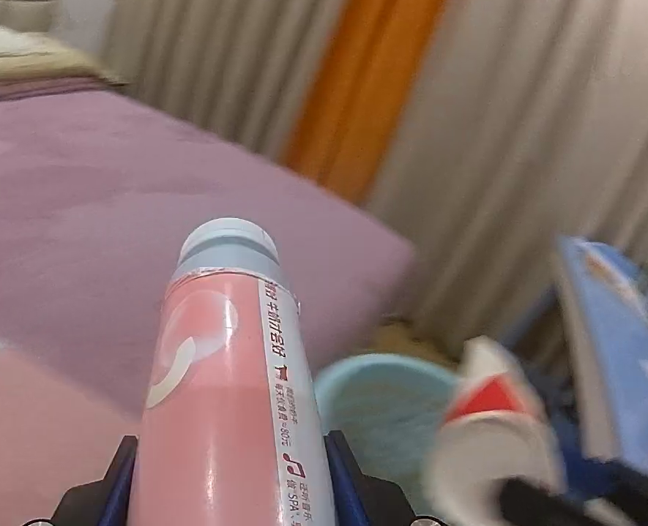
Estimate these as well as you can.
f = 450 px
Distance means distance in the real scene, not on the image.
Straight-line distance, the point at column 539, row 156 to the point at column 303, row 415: 6 feet.
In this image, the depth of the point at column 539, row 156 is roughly 5 feet.
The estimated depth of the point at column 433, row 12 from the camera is 5 feet.
